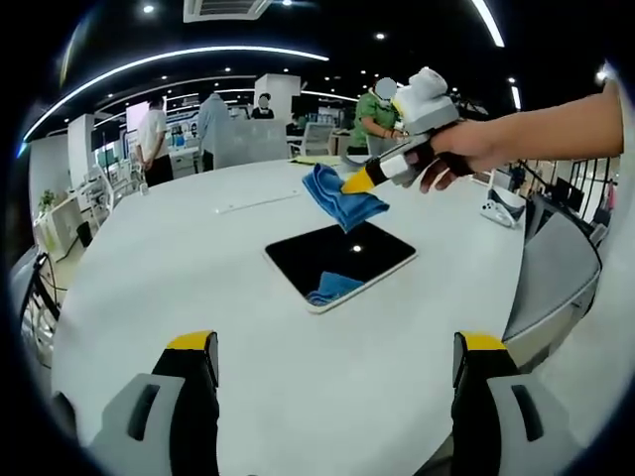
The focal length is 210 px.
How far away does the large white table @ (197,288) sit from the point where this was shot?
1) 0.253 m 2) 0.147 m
1)
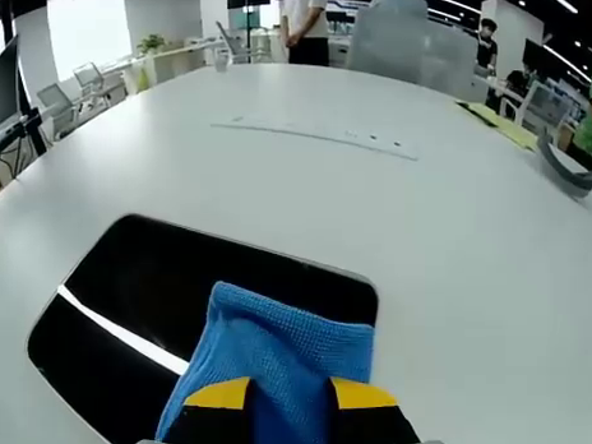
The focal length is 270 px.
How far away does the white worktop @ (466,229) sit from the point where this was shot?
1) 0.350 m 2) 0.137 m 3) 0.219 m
3)
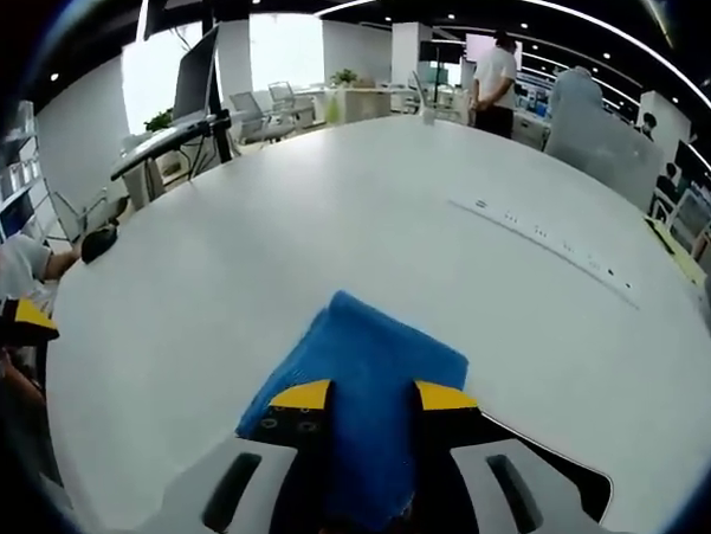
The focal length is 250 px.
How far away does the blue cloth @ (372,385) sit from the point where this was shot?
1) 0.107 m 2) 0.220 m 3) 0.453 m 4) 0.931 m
1)
